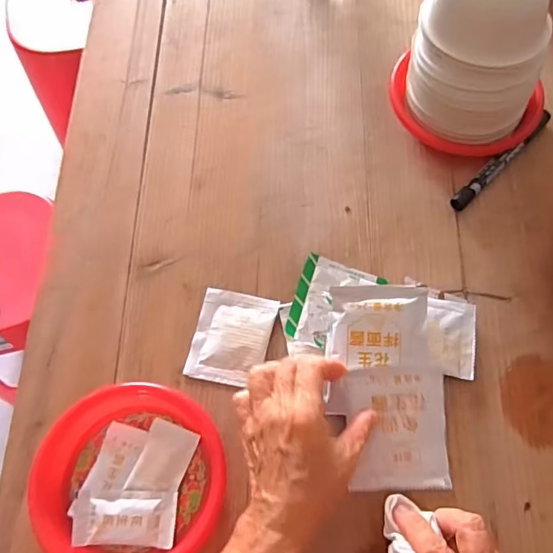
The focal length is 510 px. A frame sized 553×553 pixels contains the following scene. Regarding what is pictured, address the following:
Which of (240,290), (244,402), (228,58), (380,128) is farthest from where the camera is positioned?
(228,58)

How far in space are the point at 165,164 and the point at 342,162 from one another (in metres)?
0.172

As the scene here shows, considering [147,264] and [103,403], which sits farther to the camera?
[147,264]

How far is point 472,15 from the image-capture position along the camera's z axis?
1.318 feet

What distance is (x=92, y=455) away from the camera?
0.403 m

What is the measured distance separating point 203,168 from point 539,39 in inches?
12.22

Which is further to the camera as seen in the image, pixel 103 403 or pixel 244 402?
pixel 103 403

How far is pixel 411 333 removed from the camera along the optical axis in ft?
1.287

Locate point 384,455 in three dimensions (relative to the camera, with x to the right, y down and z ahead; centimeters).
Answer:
(8.3, 13.7, 37.3)

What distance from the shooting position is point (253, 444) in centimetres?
33.9

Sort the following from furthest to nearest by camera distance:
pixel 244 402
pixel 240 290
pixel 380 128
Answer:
pixel 380 128 → pixel 240 290 → pixel 244 402

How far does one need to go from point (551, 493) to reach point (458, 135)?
0.313 m

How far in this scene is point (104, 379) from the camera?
0.428 m

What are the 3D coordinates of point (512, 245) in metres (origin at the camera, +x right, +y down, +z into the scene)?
(0.212, -0.028, 0.443)

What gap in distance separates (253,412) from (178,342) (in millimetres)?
119

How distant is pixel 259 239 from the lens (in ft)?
1.534

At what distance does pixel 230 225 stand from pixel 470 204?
0.223m

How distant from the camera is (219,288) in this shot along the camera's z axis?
451 mm

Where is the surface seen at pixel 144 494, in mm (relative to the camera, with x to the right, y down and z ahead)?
(-101, 168, 384)

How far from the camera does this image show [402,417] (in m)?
0.377

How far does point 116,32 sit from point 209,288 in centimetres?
32.8

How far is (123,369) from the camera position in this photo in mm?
432

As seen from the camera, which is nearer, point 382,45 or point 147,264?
point 147,264
